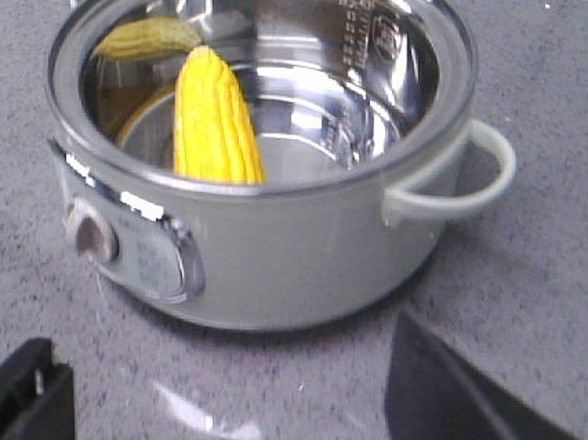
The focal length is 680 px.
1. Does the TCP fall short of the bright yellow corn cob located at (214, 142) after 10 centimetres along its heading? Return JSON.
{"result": true}
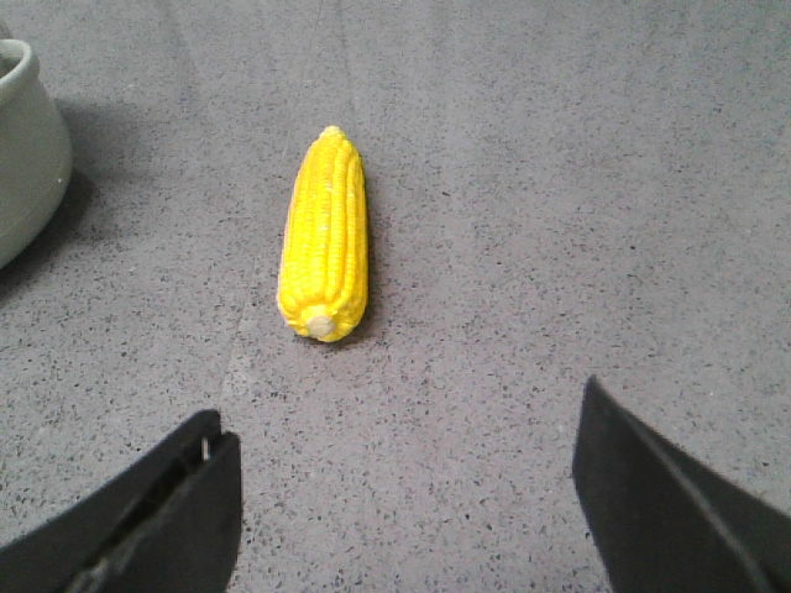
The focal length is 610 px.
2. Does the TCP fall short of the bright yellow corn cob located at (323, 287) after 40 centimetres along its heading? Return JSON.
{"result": false}
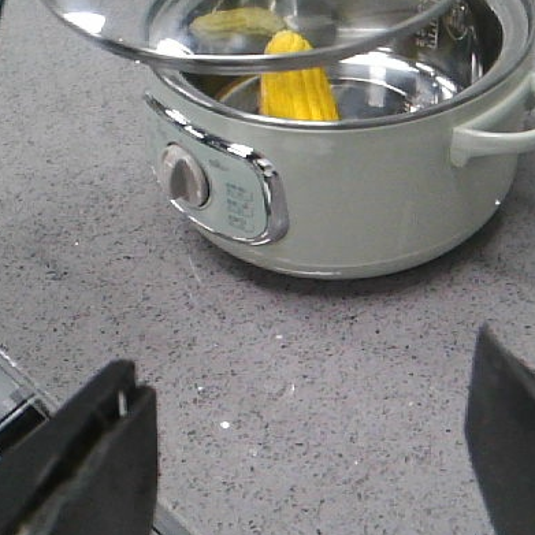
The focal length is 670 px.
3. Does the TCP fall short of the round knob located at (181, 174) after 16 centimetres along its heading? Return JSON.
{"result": true}
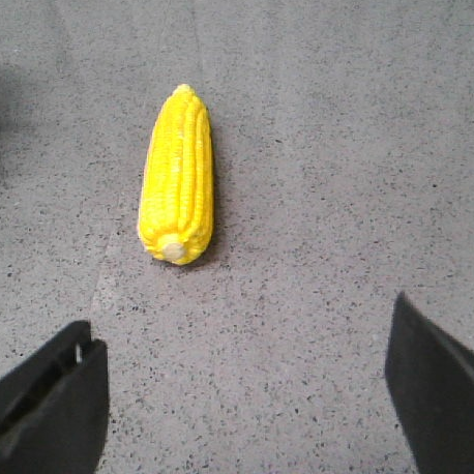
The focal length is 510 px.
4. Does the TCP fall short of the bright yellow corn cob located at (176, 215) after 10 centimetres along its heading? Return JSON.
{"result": true}
